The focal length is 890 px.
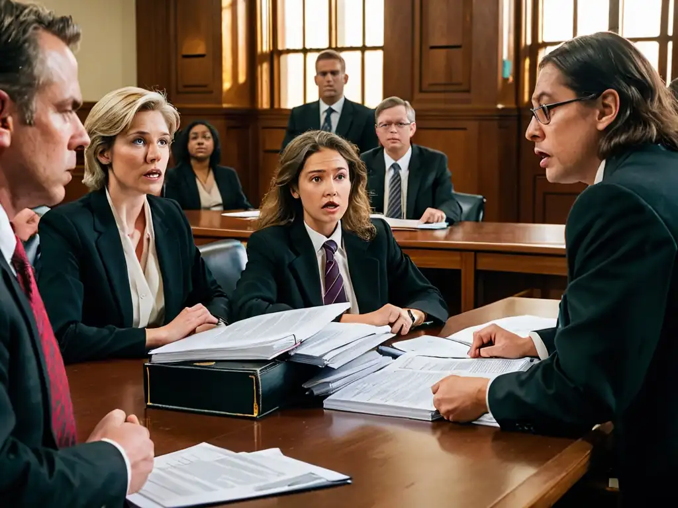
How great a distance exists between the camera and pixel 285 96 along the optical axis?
8.55 meters

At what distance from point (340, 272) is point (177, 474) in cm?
155

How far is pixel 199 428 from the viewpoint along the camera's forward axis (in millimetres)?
1684

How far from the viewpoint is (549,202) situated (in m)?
7.53

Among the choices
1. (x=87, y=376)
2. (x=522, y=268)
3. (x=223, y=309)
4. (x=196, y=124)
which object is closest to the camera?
(x=87, y=376)

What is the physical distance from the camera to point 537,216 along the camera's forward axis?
7605 millimetres

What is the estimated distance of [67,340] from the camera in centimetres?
224

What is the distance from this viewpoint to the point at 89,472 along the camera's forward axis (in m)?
1.12

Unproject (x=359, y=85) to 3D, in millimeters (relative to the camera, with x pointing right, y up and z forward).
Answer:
(191, 1540, 8117)

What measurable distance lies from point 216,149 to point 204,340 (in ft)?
16.8

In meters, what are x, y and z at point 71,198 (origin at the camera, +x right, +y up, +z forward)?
(-2.62, 0.54, 8.70)

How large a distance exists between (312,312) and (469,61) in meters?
5.79

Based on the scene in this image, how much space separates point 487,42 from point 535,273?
3.55 meters

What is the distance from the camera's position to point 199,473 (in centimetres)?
142

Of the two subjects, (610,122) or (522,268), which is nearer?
(610,122)

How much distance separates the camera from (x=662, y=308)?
1.57 metres

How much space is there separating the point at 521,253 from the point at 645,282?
2732 millimetres

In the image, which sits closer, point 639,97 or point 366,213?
point 639,97

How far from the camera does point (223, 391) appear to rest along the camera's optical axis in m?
1.77

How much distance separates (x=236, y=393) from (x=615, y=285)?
0.75m

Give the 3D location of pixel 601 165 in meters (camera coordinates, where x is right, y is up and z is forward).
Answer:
(0.52, 0.18, 1.77)

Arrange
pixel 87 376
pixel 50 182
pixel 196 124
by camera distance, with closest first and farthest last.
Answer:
pixel 50 182
pixel 87 376
pixel 196 124

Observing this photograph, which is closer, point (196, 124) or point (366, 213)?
point (366, 213)
